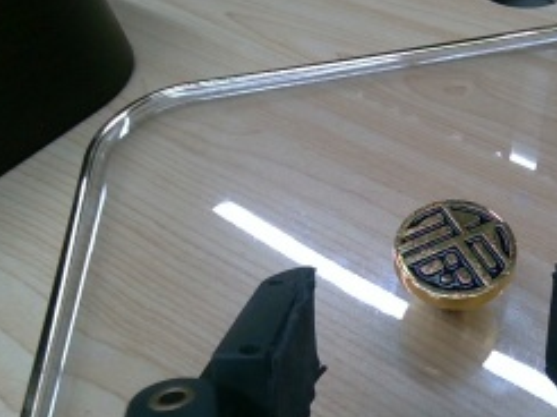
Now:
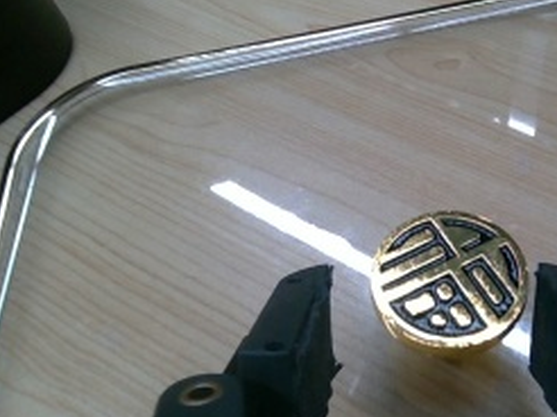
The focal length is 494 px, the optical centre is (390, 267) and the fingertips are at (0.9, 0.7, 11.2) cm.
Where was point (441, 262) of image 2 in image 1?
[449, 237]
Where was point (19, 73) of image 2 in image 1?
[90, 84]
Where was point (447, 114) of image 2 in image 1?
[455, 131]
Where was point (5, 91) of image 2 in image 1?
[81, 100]
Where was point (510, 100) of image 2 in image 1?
[508, 122]
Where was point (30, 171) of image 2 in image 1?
[103, 168]
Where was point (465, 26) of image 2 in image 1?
[472, 59]
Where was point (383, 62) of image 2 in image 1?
[401, 86]
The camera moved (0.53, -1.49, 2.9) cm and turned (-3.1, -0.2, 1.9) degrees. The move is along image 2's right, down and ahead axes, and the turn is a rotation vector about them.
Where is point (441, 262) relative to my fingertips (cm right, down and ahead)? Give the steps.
Match in image 1: (449, 237)
Lens distortion: small
Without the rotation = (449, 237) rotated by (3.1, 0.2, -1.9) degrees = (450, 208)
Shift in y = 208 − 262 = -54 px
Pixels from centre = 208 − 267 = -59 px
Depth = (focal length × move down − pixels from centre × move ahead) ÷ shift = (494 × (-1.49) − (-59) × 2.9) ÷ (-54) = (-736.06 − (-171.1)) ÷ (-54) = -564.96 ÷ (-54) = 10.5 cm
Right of the camera = (x − centre x) × depth ÷ focal length = (441 − 390) × 10.5 ÷ 494 = 1.1 cm
Down from the camera = (y − centre y) × depth ÷ focal length = (262 − 267) × 10.5 ÷ 494 = -0.1 cm
Offset = (right, down, depth) − fingertips = (1.1, -0.1, 10.5) − (0.9, 0.7, 11.2) = (0.2, -0.8, -0.7) cm
Between the fingers? yes
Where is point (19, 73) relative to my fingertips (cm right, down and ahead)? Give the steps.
Match in image 1: (90, 84)
Lens distortion: small
Without the rotation = (90, 84) rotated by (3.1, 0.2, -1.9) degrees = (80, 64)
Shift in x = 80 − 19 = 61 px
Pixels from centre = 80 − 390 = -310 px
Depth = (focal length × move right − pixels from centre × move ahead) ÷ shift = (494 × 0.53 − (-310) × 2.9) ÷ 61 = (261.82 − (-899)) ÷ 61 = 1160.82 ÷ 61 = 19.0 cm
Right of the camera ≈ -14.5 cm
Down from the camera ≈ -7.5 cm
Offset = (right, down, depth) − fingertips = (-14.5, -7.5, 19.0) − (0.9, 0.7, 11.2) = (-15.4, -8.2, 7.8) cm
Between the fingers? no
